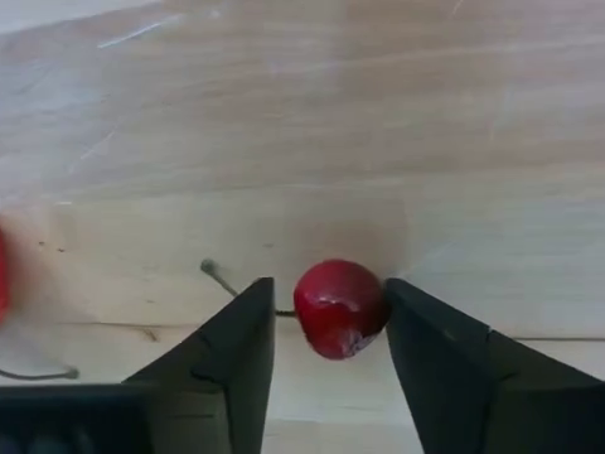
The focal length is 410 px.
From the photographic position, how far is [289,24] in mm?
82

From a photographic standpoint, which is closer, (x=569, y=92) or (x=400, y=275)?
(x=569, y=92)

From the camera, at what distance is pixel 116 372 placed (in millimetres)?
148

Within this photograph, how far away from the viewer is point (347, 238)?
105 mm

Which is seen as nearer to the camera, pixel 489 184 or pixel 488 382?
pixel 488 382

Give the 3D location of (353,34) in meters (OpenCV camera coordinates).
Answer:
(0.010, -0.038, 0.081)

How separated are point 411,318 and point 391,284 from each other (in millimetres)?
16

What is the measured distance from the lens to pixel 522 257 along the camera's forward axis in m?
0.100

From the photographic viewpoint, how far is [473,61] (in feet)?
0.263

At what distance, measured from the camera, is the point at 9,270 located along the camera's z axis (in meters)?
0.130

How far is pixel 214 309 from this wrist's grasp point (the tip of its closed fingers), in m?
0.040

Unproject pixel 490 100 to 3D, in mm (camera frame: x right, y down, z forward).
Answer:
(38, -26, 83)

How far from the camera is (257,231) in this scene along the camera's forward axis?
108mm

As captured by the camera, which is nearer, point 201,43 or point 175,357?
point 175,357

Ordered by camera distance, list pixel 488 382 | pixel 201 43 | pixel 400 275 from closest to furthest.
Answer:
pixel 488 382
pixel 201 43
pixel 400 275

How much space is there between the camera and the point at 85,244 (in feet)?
0.394

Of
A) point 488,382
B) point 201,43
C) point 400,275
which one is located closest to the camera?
point 488,382

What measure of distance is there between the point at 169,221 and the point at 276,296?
3.7cm

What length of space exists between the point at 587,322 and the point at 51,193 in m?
0.148

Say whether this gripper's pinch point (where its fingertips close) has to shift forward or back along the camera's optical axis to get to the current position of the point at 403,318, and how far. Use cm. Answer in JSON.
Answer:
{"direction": "back", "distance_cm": 1.8}

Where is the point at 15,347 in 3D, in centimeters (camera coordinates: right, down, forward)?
(-10.7, 4.5, 15.1)

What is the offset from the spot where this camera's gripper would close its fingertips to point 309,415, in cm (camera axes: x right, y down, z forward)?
(-0.7, 4.8, 3.4)

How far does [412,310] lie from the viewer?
0.284 feet

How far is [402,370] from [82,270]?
9.8cm

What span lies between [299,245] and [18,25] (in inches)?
3.25

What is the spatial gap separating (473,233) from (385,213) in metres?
0.022

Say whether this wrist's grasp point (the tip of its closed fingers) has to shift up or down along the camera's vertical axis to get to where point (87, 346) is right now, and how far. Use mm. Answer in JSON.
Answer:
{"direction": "down", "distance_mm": 24}
